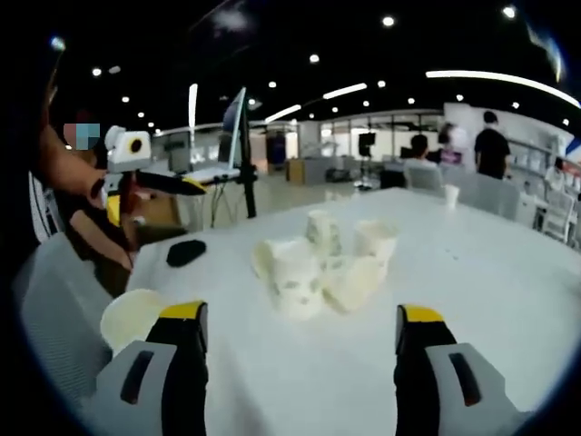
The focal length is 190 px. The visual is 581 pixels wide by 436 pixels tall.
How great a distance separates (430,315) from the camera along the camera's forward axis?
3.25 inches

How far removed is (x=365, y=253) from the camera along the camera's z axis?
254 mm

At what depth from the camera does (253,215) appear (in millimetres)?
721

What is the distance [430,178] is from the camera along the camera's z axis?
166.9cm

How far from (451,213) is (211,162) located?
593.3 cm

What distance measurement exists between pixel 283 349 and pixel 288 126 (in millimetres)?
6014

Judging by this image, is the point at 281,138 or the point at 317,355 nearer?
the point at 317,355

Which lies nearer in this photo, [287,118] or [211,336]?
[211,336]

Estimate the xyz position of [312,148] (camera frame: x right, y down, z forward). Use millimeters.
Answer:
(384, -2117, 5329)

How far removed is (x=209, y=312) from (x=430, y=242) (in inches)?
18.28

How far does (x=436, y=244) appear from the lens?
14.07 inches

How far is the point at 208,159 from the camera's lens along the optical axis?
5.144 meters

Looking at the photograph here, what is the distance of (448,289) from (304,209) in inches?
19.79

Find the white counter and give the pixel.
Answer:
(472, 272)

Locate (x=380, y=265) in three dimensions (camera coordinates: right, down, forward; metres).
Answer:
(0.114, 0.063, 0.247)

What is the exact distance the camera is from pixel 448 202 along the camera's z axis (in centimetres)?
60.7

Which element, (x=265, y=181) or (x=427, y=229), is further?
(x=265, y=181)

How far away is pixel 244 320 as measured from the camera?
0.210 meters

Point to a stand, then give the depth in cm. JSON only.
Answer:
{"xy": [248, 173], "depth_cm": 65.8}
